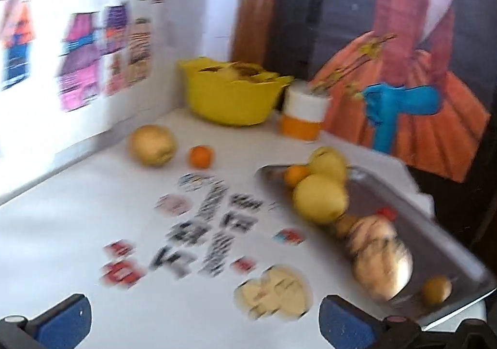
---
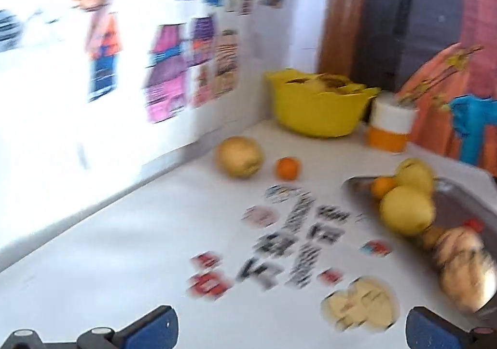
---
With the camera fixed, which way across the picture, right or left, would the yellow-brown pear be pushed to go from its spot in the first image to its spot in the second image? Right.
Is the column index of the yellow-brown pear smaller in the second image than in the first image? No.
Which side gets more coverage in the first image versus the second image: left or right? Right.
